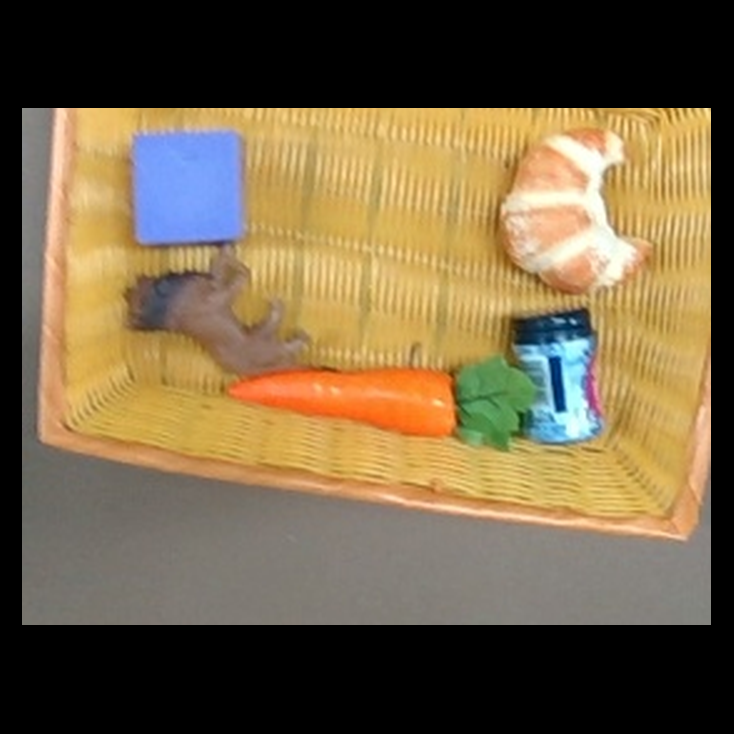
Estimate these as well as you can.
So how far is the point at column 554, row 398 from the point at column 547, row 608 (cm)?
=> 14.8 cm
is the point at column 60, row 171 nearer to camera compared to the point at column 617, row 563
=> yes
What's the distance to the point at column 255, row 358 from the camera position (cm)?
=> 59.7 cm
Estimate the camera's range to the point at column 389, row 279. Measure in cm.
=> 60.7 cm
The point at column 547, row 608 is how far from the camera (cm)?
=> 63.2 cm
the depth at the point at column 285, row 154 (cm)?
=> 59.7 cm
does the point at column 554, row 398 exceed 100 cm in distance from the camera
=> no
